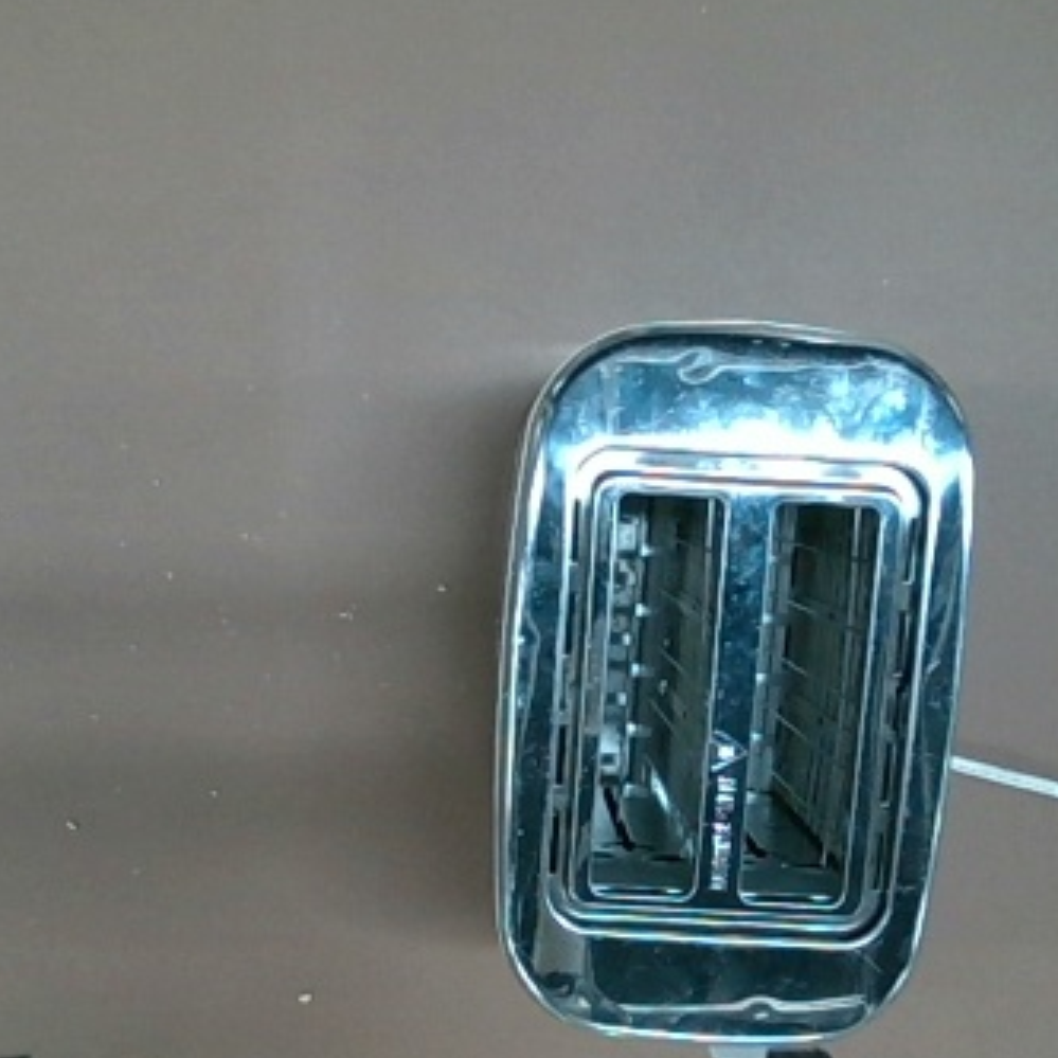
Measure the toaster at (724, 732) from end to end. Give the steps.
Real span ≈ 24.6 cm
Opposite edges: (700, 1038), (757, 332)
Span in pixels = √((757 − 700)² + (1038 − 332)²) = 708 px
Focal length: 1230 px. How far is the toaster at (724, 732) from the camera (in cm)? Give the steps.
Depth = focal length × real span / span in pixels = 1230 × 24.6 / 708 = 42.7 cm
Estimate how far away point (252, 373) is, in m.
0.573
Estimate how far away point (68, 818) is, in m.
0.601
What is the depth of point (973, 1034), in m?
0.619
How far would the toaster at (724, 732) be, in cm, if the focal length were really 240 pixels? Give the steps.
Depth = focal length × real span / span in pixels = 240 × 24.6 / 708 = 8.3 cm
